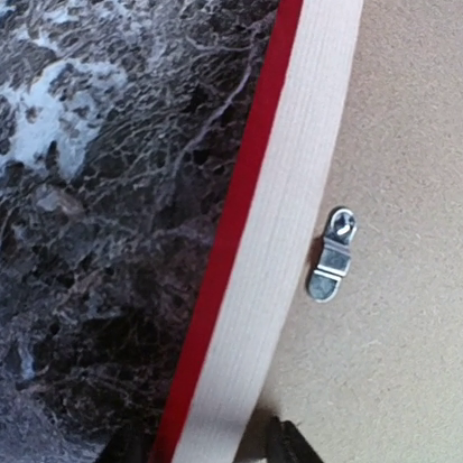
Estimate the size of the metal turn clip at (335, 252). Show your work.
Physical span ≈ 2.4 cm
Edges: (320, 300), (349, 209)
Span in pixels = √((349 - 320)² + (300 - 209)²) = 96 px
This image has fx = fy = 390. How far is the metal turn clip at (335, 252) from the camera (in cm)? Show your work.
Depth = focal length · physical span / span in pixels = 390 · 2.4 / 96 = 9.8 cm
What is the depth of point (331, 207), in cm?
9.0
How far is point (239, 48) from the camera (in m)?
0.091
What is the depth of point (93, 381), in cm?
9.5
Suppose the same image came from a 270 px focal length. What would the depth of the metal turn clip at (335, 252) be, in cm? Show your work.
Depth = focal length · physical span / span in pixels = 270 · 2.4 / 96 = 6.8 cm
